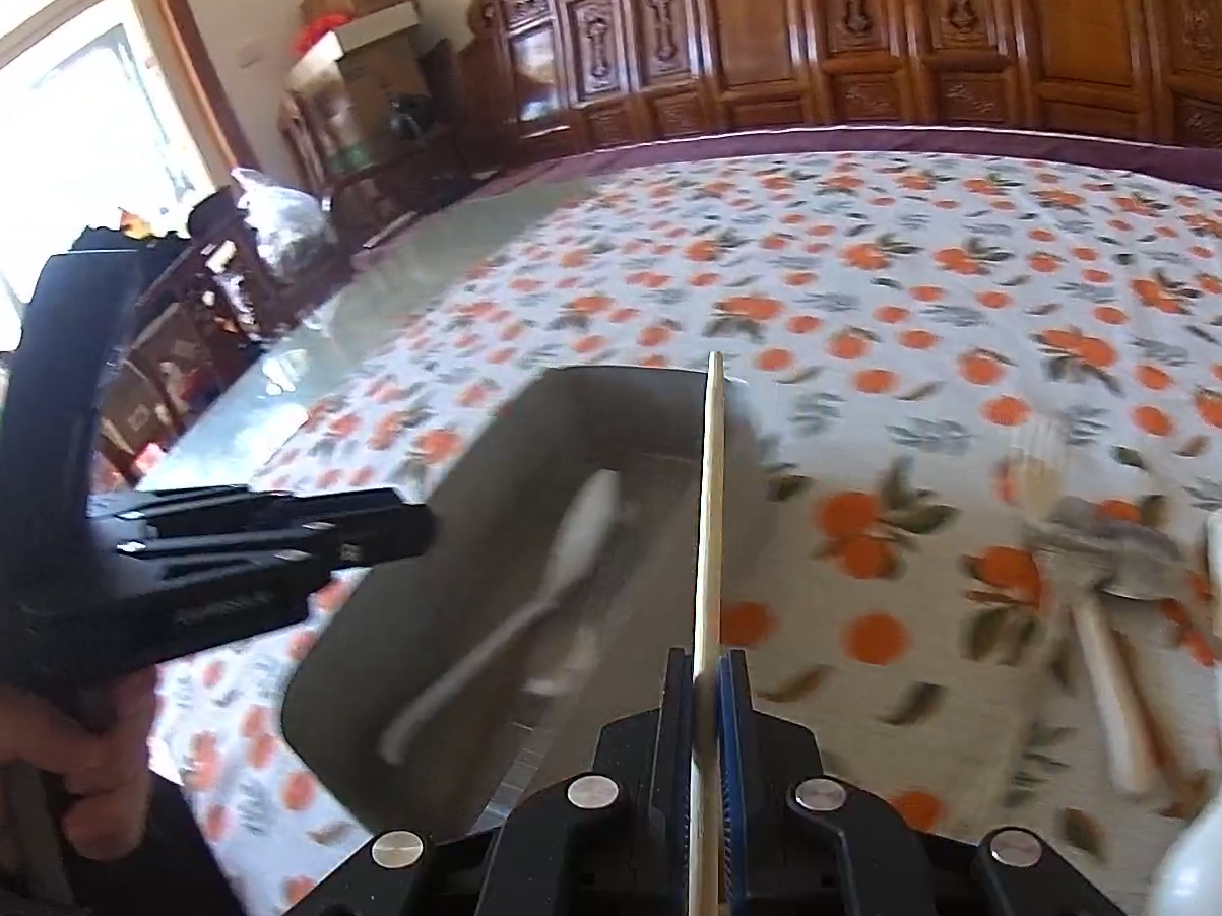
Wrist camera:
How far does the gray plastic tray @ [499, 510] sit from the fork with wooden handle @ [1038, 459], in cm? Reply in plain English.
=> I'd say 24.7cm.
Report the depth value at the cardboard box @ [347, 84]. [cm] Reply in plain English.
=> Depth: 135.0cm.
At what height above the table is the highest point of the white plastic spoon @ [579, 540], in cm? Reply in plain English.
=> Its top is 1.9cm up.
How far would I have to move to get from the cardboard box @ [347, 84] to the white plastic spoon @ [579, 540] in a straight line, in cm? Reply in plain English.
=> Around 202.2cm, point to point.
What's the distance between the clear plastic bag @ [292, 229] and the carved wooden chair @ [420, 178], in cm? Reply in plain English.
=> My estimate is 44.7cm.
